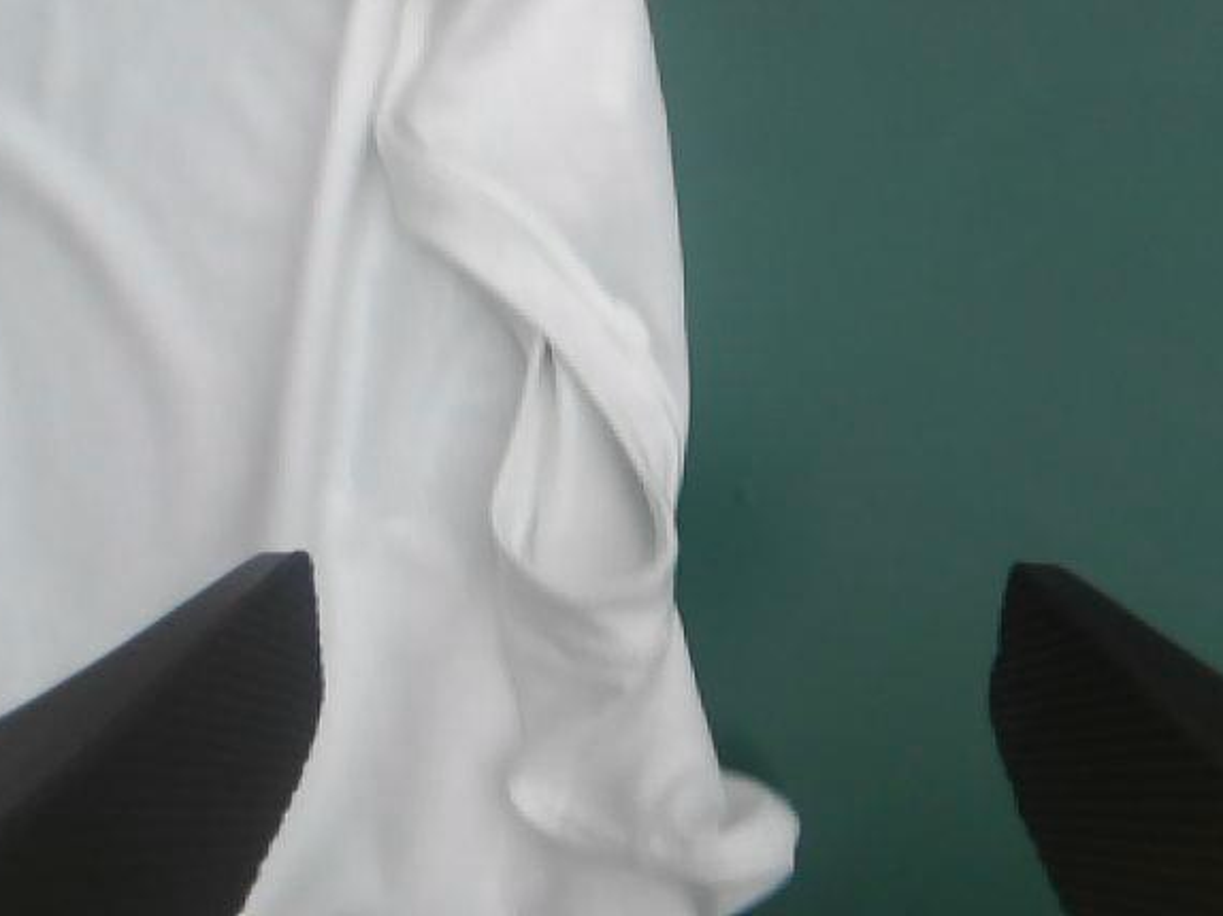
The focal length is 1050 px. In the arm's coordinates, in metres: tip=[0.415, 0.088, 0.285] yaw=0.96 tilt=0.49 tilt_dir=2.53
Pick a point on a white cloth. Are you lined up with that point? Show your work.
White cloth: pixel (324, 267)
Spot straight below the gripper: (645, 545)
Error right in the image ≈ -0.098 m
Error up in the image ≈ 0.081 m
Image right, in the arm's axes = (cos(yaw), sin(yaw)) = (cos(0.96), sin(0.96)) = (0.574, 0.819)
Image up, in the arm's axes = (-sin(yaw), cos(yaw)) = (-0.819, 0.574)
Move = error right * image right + error up * image up = -0.098 * (0.574, 0.819) + 0.081 * (-0.819, 0.574) = (-0.123, -0.034) m
Goal = tip + move = (0.415, 0.088) + (-0.123, -0.034) = (0.292, 0.054) m
Length of the move = sqrt((-0.123)^2 + (-0.034)^2) = 0.128 m
Lined up (within 0.02 m)? 0.128 >= 0.02, so no
